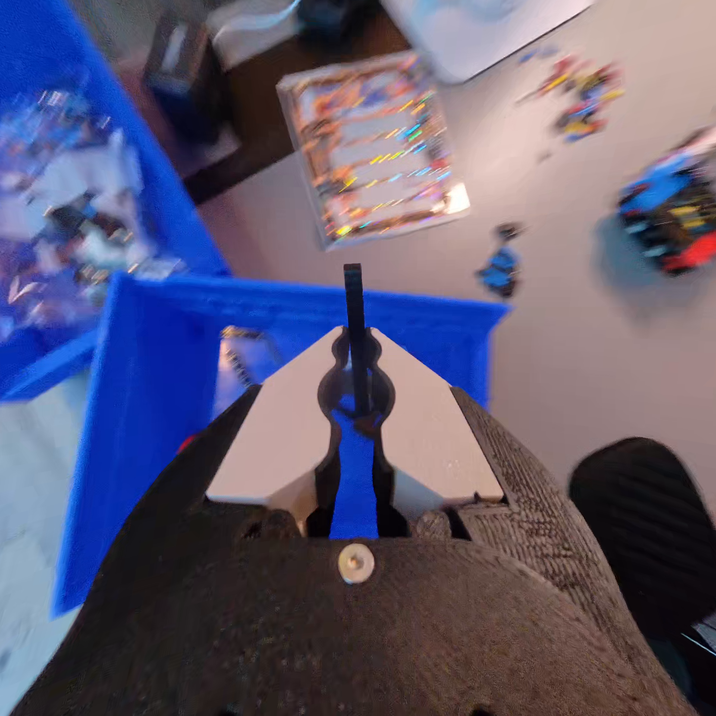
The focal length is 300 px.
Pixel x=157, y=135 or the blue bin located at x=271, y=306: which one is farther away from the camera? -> pixel x=157, y=135
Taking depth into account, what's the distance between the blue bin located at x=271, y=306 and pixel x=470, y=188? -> 0.263m
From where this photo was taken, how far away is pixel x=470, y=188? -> 0.335m
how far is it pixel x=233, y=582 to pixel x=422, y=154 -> 0.398m
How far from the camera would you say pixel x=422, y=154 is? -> 0.333m
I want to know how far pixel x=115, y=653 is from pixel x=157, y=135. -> 0.425m
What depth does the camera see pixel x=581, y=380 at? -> 0.325m
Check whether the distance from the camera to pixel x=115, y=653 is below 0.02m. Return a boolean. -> false
